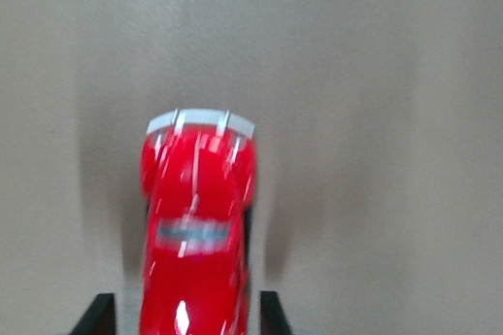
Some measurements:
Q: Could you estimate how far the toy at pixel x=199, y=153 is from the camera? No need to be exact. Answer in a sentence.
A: The depth of the toy at pixel x=199, y=153 is 0.14 m.
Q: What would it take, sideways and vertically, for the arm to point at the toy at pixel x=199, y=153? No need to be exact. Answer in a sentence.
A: The in-plane displacement between the gripper axis and the toy at pixel x=199, y=153 amounts to 0.01 m right and 0.07 m up.
